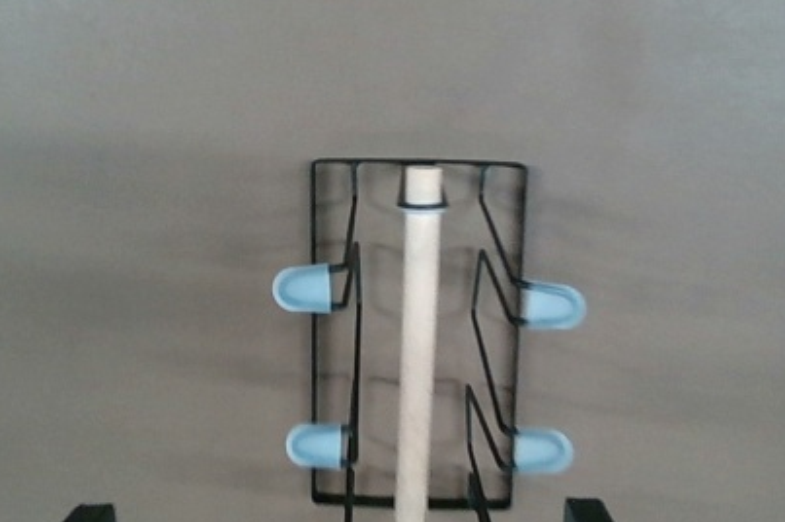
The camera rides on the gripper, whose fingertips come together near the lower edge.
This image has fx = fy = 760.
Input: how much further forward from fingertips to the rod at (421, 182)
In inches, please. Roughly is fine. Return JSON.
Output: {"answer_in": 5}
